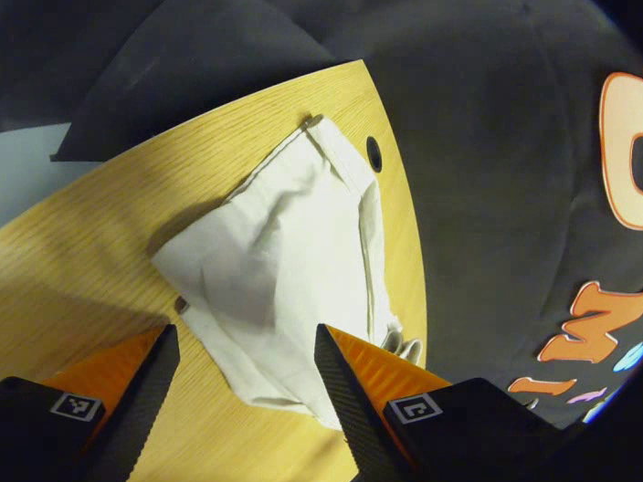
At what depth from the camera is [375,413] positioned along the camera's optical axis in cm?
7.9

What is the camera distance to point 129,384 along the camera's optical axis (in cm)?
7.3

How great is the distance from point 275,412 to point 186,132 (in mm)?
244

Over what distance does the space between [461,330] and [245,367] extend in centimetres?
61.2

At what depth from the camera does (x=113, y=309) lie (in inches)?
4.03

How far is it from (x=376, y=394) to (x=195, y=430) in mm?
133

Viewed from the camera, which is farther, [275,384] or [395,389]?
[275,384]

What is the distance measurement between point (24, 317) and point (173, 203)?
9.5 centimetres

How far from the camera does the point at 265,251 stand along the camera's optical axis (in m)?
0.162

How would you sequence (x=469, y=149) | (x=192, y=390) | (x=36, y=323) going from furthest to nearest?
(x=469, y=149) > (x=192, y=390) > (x=36, y=323)

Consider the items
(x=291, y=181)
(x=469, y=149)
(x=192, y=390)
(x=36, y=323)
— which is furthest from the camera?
(x=469, y=149)

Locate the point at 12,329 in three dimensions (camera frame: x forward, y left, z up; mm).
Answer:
(60, 115, -46)

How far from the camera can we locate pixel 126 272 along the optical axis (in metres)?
0.108

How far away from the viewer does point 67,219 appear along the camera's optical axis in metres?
0.084

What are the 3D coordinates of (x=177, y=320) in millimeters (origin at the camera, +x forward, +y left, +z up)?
(132, 71, -49)

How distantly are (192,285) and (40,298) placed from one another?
74mm

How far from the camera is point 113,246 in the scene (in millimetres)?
102

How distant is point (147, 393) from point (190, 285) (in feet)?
0.216

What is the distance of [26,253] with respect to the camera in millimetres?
69

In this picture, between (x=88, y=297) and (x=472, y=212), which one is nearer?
(x=88, y=297)

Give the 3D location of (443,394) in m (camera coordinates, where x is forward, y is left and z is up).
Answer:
(0.079, -0.045, -0.058)

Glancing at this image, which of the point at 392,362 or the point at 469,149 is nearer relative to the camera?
the point at 392,362

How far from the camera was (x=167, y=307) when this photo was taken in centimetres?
12.7
